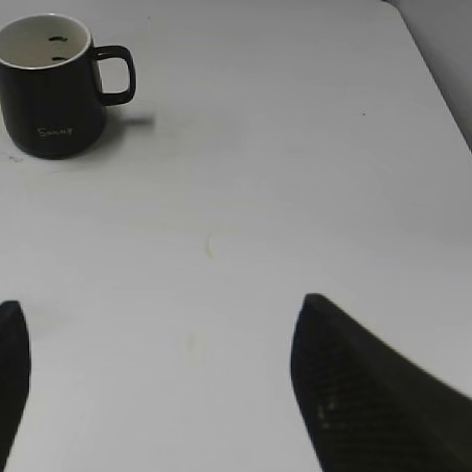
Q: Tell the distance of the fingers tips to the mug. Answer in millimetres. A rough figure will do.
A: Distance from the claw tips to the mug is estimated at 390 millimeters.
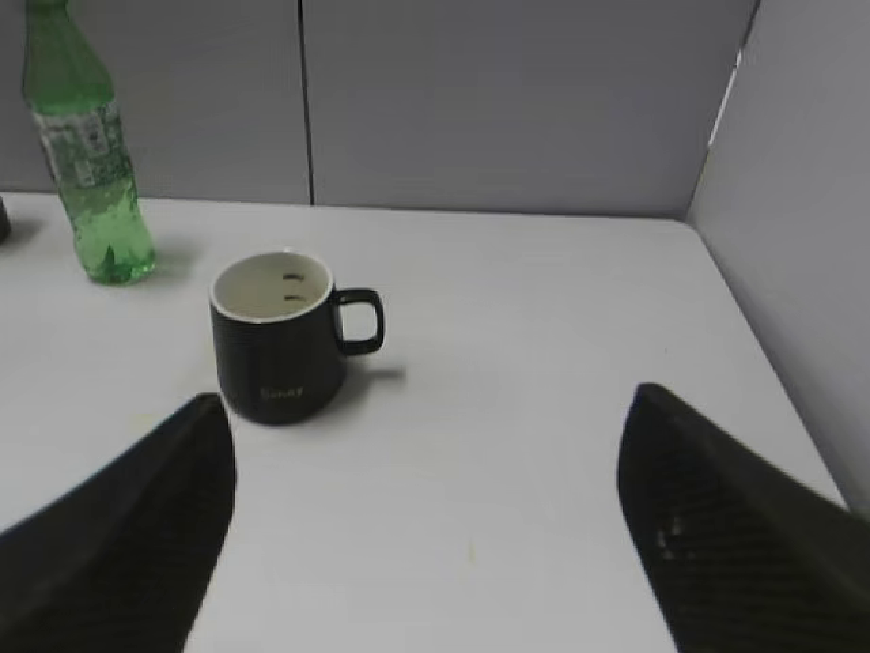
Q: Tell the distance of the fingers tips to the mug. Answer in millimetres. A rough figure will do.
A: Distance from the claw tips to the mug is estimated at 307 millimeters.
